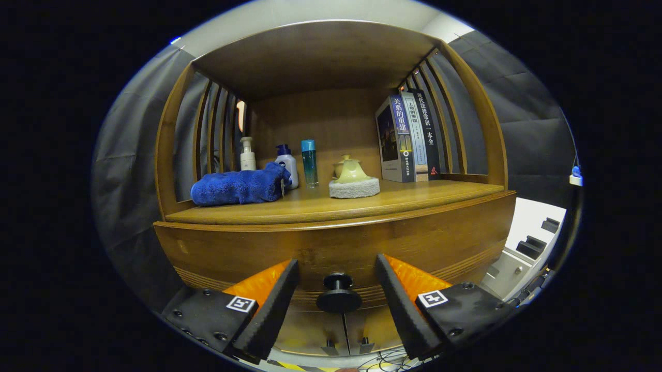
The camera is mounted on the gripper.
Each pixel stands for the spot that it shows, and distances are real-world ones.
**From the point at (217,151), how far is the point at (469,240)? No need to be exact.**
55 cm

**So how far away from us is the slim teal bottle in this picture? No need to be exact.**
47 cm

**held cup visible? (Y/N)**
N

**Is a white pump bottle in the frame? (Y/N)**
Y

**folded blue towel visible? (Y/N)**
Y

